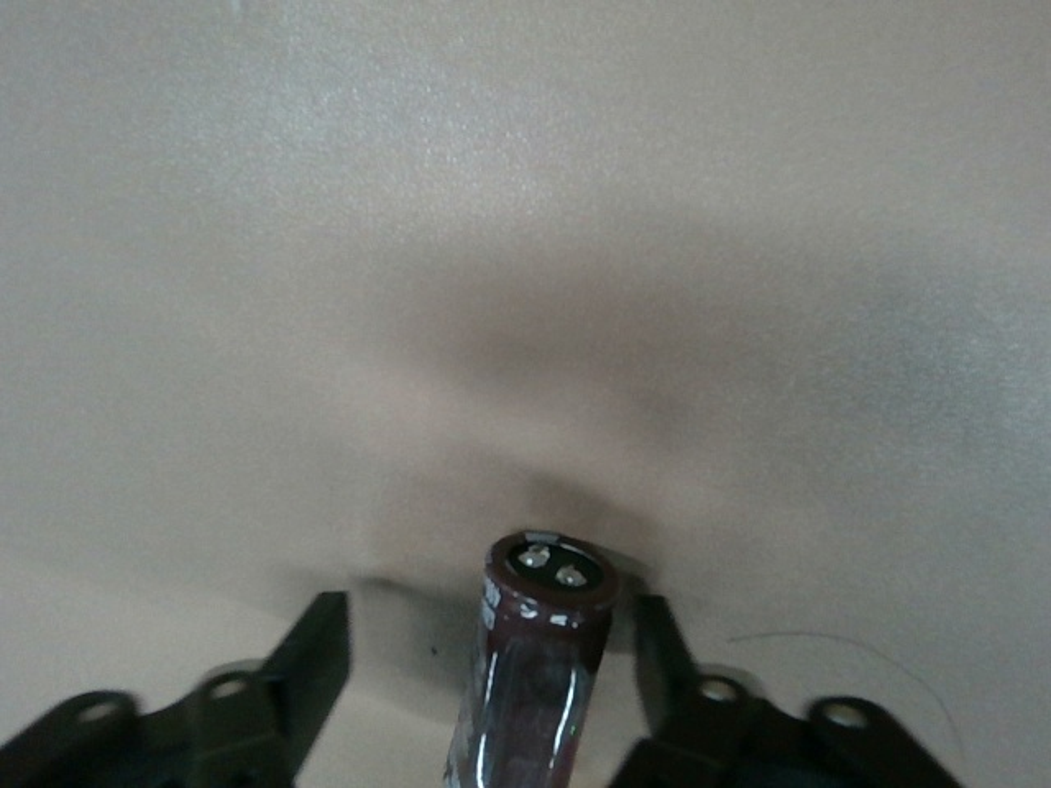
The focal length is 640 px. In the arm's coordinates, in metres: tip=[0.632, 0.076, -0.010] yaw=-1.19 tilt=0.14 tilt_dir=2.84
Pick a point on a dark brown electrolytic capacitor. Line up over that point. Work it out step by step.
Dark brown electrolytic capacitor: pixel (549, 598)
Going straight down, the gripper lands at: (490, 641)
Error right in the image: about 0.017 m
Error up in the image: about 0.029 m
Image right, in the arm's axes = (cos(yaw), sin(yaw)) = (cos(-1.19), sin(-1.19)) = (0.372, -0.928)
Image up, in the arm's axes = (-sin(yaw), cos(yaw)) = (0.928, 0.372)
Move = error right * image right + error up * image up = 0.017 * (0.372, -0.928) + 0.029 * (0.928, 0.372) = (0.033, -0.005) m
Target = tip + move = (0.632, 0.076) + (0.033, -0.005) = (0.665, 0.071) m
Length of the move = sqrt(0.033^2 + (-0.005)^2) = 0.033 m
Already lined up (within 0.02 m)? 0.033 >= 0.02, so no
